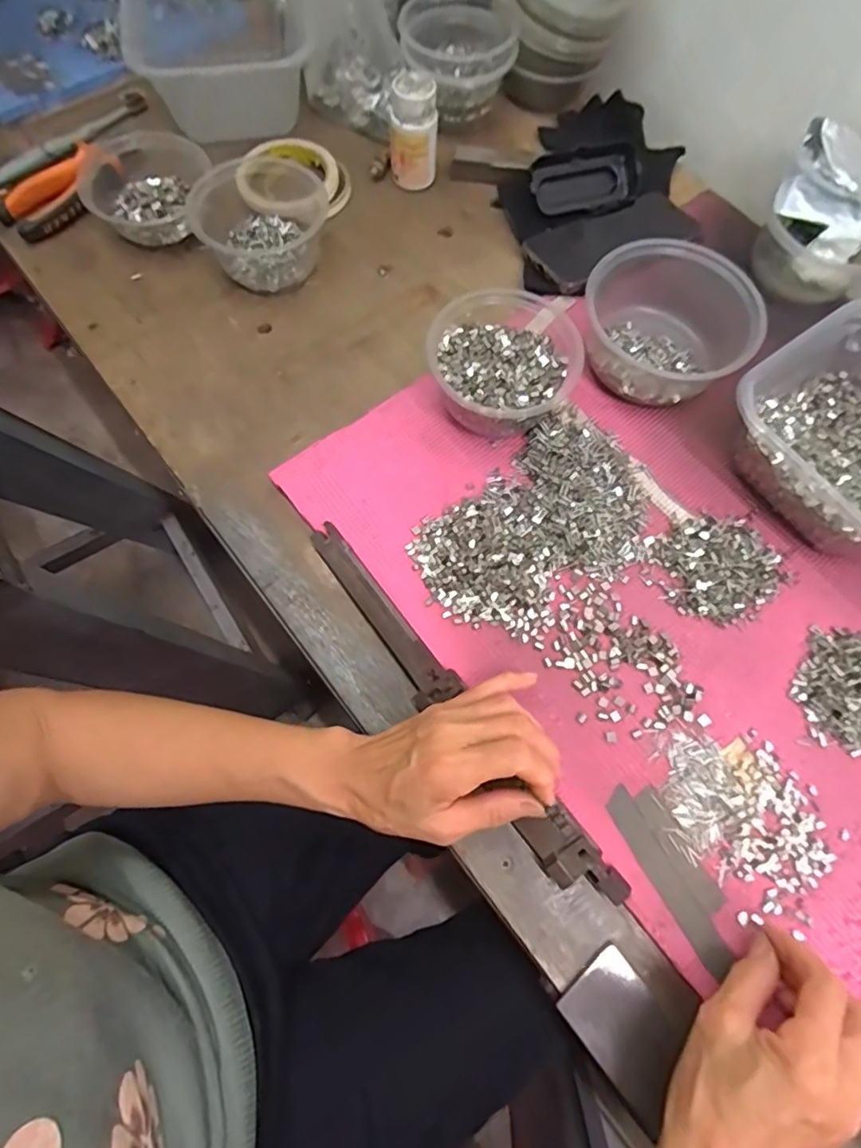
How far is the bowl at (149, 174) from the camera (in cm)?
54.4
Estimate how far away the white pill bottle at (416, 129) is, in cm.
56.3
